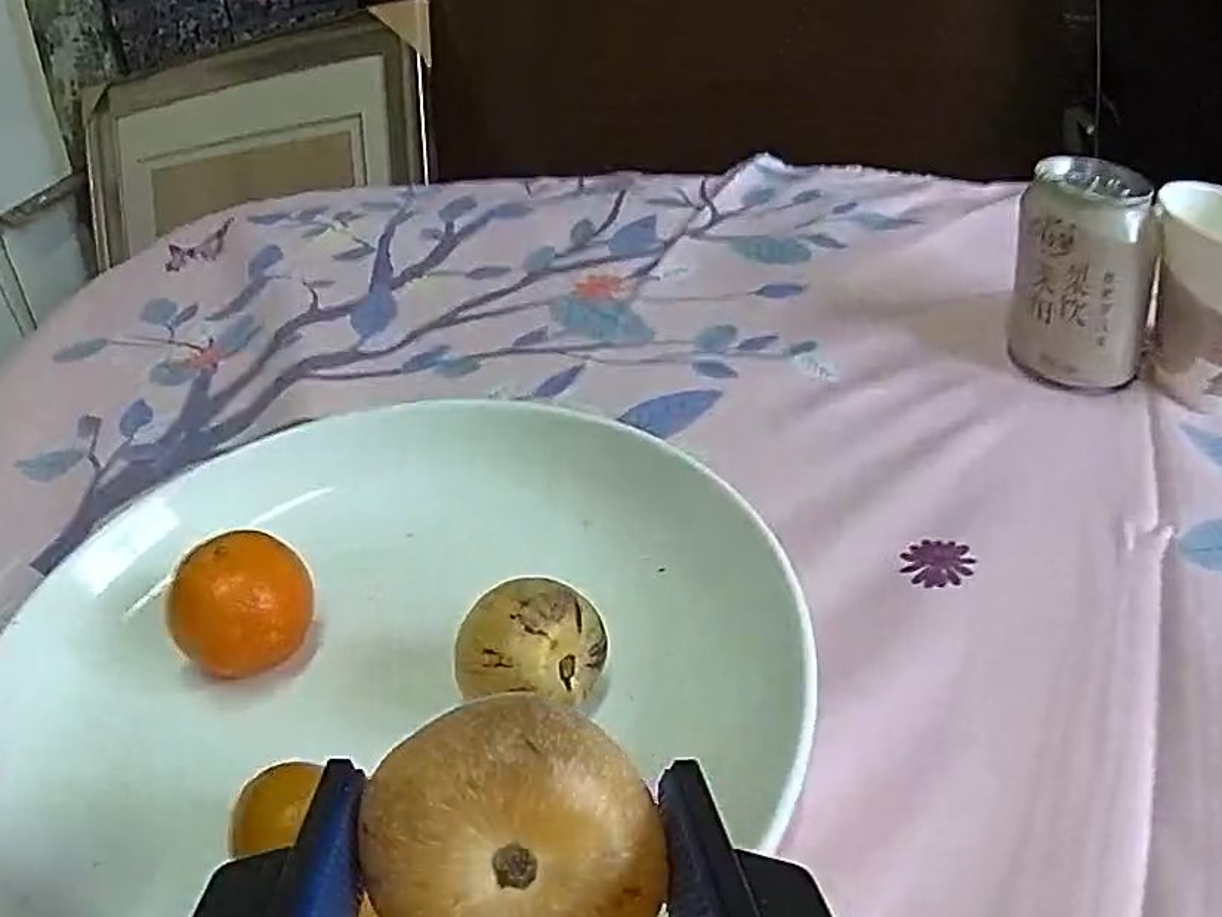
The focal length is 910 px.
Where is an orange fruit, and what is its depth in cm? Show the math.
Pixel: (243, 592)
Edge pixels: (240, 530), (240, 676)
Apparent span = 676 − 530 = 146 px
Real span ≈ 4.5 cm
Depth = focal length × real span / apparent span = 910 × 4.5 / 146 = 28.0 cm
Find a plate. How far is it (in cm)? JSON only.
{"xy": [95, 839], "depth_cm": 24.1}
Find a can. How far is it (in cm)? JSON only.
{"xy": [1089, 238], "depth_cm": 29.5}
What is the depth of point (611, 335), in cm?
42.5
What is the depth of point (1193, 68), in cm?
68.3
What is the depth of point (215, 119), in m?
1.220
